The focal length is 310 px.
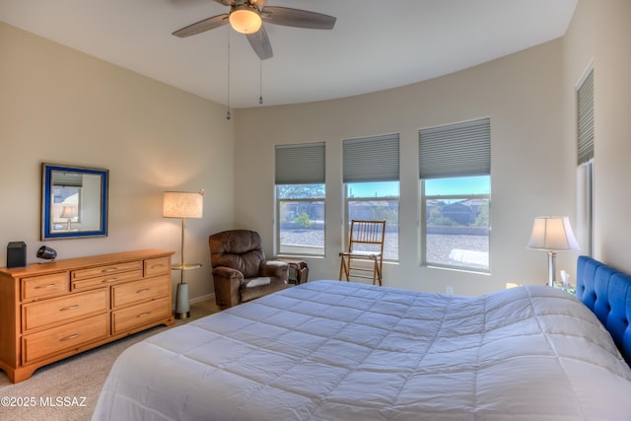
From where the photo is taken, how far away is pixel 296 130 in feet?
15.1

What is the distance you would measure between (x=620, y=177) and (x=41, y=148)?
4345mm

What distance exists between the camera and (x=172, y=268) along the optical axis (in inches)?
140

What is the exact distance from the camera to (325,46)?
9.72 ft

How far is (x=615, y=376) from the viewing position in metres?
0.92

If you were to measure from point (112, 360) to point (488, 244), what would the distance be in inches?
155

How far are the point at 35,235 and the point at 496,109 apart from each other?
15.5 feet

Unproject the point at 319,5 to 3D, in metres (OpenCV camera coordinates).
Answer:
(0.03, -1.60, 2.37)

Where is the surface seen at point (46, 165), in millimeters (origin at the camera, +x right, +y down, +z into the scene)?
(-2500, -422, 2838)

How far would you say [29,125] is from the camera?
9.05ft

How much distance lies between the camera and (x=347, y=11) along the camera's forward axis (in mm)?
2438

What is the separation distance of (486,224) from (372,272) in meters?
1.55

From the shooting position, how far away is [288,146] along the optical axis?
4.71 meters

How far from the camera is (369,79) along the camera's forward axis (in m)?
3.72

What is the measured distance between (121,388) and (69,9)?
9.33 ft

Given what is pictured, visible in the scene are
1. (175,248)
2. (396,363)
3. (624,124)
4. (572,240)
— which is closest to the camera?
(396,363)

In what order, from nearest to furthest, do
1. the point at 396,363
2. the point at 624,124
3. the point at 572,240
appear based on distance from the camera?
the point at 396,363 < the point at 624,124 < the point at 572,240

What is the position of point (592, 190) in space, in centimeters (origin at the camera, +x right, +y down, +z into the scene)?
(204, -15, 225)

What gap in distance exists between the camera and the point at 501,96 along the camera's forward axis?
3.26 metres

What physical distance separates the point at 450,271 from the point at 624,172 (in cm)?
232

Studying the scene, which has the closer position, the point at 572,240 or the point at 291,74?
the point at 572,240

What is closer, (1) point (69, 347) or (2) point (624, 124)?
(2) point (624, 124)

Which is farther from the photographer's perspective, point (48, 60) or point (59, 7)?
point (48, 60)
